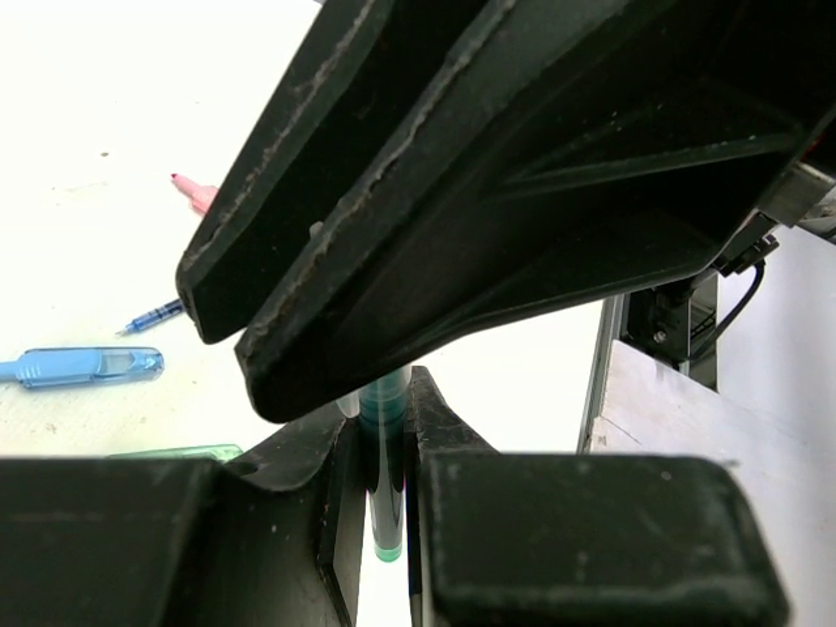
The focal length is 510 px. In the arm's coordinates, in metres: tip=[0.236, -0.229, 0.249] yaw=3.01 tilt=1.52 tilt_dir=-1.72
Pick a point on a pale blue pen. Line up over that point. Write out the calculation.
Pale blue pen: pixel (111, 365)
Going straight down, the gripper lands at: (311, 546)
Offset right in the picture: about -0.149 m
Offset up in the picture: about 0.104 m
Picture right, in the arm's axes = (cos(yaw), sin(yaw)) = (cos(3.01), sin(3.01)) = (-0.991, 0.131)
Picture up, in the arm's axes = (-sin(yaw), cos(yaw)) = (-0.131, -0.991)
Move = offset right * picture right + offset up * picture up = -0.149 * (-0.991, 0.131) + 0.104 * (-0.131, -0.991) = (0.134, -0.123) m
Target = tip + move = (0.236, -0.229) + (0.134, -0.123) = (0.370, -0.352) m
Distance to move = sqrt(0.134^2 + (-0.123)^2) = 0.182 m
Lined up already (within 0.02 m)? 0.182 >= 0.02, so no
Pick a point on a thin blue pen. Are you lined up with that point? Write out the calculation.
Thin blue pen: pixel (170, 310)
Going straight down, the gripper lands at: (311, 546)
Offset right in the picture: about -0.125 m
Offset up in the picture: about 0.158 m
Picture right, in the arm's axes = (cos(yaw), sin(yaw)) = (cos(3.01), sin(3.01)) = (-0.991, 0.131)
Picture up, in the arm's axes = (-sin(yaw), cos(yaw)) = (-0.131, -0.991)
Move = offset right * picture right + offset up * picture up = -0.125 * (-0.991, 0.131) + 0.158 * (-0.131, -0.991) = (0.103, -0.173) m
Target = tip + move = (0.236, -0.229) + (0.103, -0.173) = (0.339, -0.402) m
Distance to move = sqrt(0.103^2 + (-0.173)^2) = 0.201 m
Lined up (within 0.02 m)? 0.201 >= 0.02, so no
